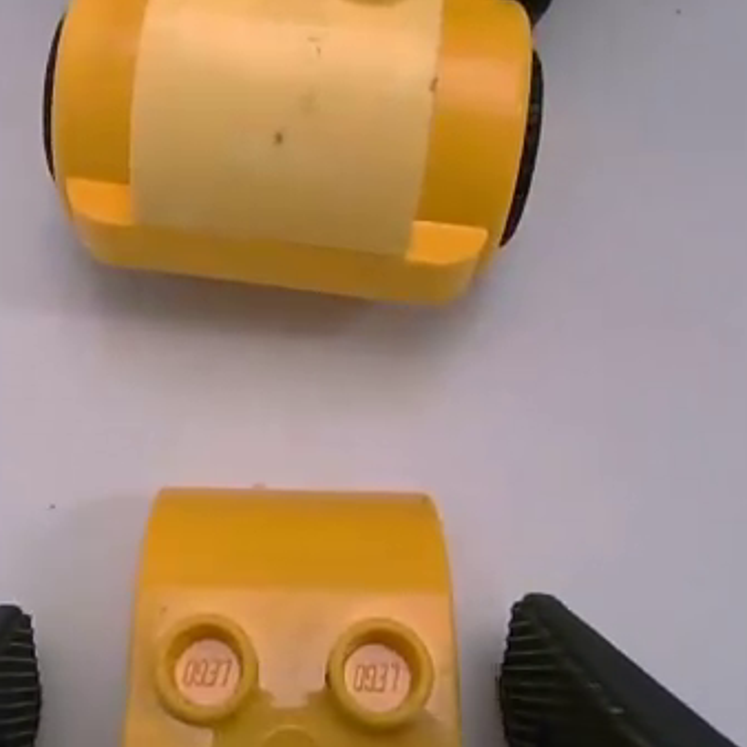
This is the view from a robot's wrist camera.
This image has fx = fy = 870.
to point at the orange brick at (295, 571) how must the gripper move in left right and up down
0.2 cm right, then 1.5 cm up
